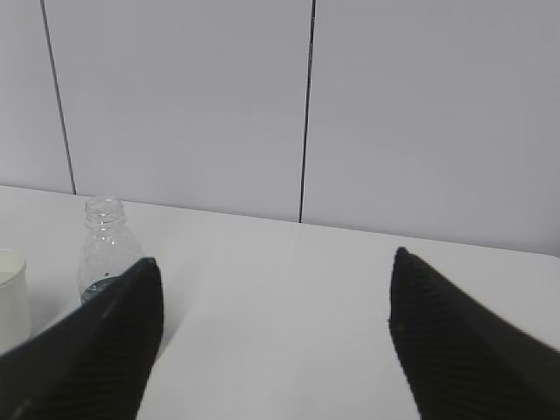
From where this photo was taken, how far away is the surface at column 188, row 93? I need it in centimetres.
Its depth is about 64.7 centimetres.
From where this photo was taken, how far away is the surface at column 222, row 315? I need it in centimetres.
Its depth is about 49.9 centimetres.
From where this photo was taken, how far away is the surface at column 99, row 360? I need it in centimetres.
Its depth is about 8.0 centimetres.
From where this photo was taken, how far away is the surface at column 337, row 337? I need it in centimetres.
Its depth is about 47.2 centimetres.
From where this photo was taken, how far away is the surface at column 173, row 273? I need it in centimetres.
Its depth is about 56.9 centimetres.
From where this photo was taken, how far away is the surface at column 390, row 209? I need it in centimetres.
Its depth is about 66.6 centimetres.
